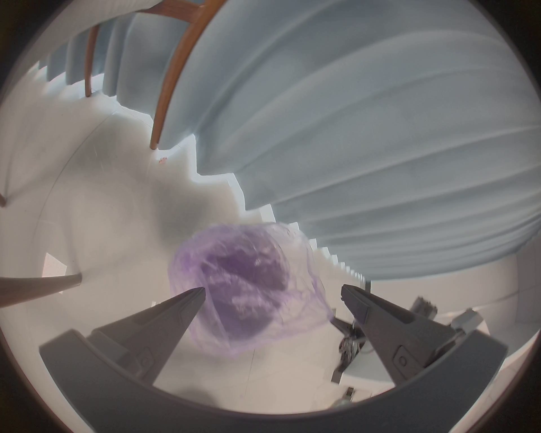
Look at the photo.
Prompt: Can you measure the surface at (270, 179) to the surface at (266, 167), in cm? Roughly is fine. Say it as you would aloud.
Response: Four centimetres

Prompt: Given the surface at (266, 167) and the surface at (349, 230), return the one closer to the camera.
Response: The surface at (266, 167)

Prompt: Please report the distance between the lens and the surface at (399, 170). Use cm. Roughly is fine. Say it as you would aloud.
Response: Thirty centimetres

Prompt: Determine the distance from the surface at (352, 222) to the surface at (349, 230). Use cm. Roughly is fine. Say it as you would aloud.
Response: Four centimetres

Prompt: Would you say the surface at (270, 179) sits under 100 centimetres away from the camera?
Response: Yes

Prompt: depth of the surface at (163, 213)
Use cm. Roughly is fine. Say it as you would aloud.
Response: Thirty-six centimetres

